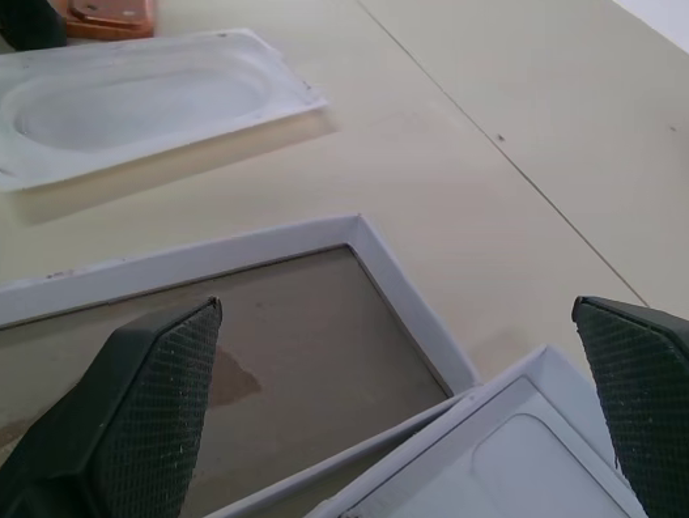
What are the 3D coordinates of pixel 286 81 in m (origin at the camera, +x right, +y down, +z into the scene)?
(-0.036, -0.111, 0.327)

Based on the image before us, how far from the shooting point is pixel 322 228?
0.233m

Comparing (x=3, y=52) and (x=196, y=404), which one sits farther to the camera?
(x=3, y=52)

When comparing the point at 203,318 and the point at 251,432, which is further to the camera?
the point at 251,432

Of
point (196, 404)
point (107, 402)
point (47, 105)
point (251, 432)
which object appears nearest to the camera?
point (107, 402)

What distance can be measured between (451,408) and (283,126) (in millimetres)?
184

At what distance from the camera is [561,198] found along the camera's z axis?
320 millimetres

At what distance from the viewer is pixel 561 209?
0.311 meters

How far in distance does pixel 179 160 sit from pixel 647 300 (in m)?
0.256

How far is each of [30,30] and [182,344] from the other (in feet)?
0.881

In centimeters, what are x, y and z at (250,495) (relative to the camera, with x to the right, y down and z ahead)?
(-2.9, 7.3, 15.6)

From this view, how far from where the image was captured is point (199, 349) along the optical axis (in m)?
0.091

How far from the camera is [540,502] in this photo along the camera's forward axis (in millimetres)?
182

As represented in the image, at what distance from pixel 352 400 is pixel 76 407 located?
137mm

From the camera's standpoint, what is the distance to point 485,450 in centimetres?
19.1

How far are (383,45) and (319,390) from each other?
0.300 meters

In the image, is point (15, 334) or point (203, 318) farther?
point (15, 334)

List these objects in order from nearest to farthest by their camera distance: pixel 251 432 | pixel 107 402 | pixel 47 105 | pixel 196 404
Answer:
pixel 107 402 → pixel 196 404 → pixel 251 432 → pixel 47 105

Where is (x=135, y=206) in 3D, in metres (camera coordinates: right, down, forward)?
(-0.092, -0.023, 0.229)

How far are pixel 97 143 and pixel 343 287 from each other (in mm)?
138

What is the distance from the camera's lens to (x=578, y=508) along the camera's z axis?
18.3cm

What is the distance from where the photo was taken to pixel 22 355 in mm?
171

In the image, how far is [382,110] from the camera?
1.096 ft
